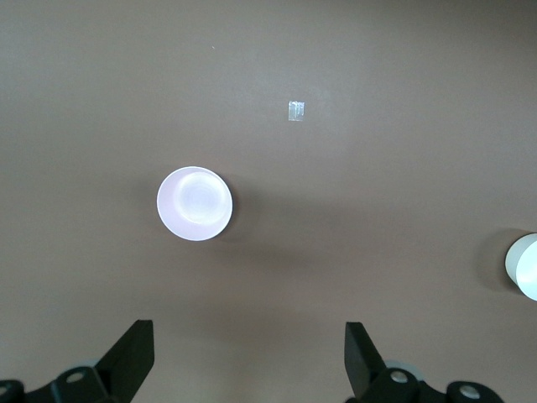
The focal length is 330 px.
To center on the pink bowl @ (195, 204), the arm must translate left.
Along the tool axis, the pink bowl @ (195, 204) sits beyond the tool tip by 0.397 meters.
